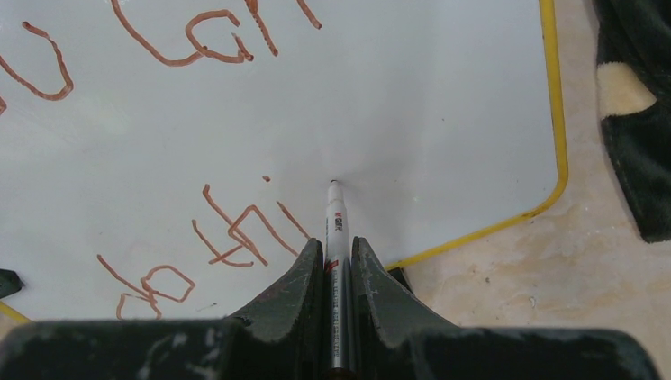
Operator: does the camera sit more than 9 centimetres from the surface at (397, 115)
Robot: Yes
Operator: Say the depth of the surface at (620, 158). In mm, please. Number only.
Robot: 249
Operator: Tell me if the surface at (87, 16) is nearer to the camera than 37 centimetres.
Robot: Yes
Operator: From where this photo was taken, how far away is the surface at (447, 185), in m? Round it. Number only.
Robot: 0.22
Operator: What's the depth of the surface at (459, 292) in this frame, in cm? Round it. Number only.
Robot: 26
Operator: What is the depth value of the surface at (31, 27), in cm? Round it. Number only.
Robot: 16
